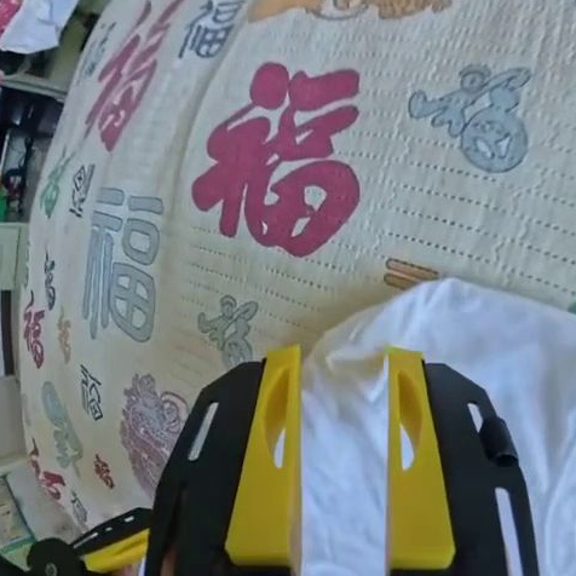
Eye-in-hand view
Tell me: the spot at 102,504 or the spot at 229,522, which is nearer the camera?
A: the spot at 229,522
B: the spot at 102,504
A
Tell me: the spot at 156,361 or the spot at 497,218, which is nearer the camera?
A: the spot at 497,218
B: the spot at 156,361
A
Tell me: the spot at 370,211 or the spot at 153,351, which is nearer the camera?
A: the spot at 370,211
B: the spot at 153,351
A
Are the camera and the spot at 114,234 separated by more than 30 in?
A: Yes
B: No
B
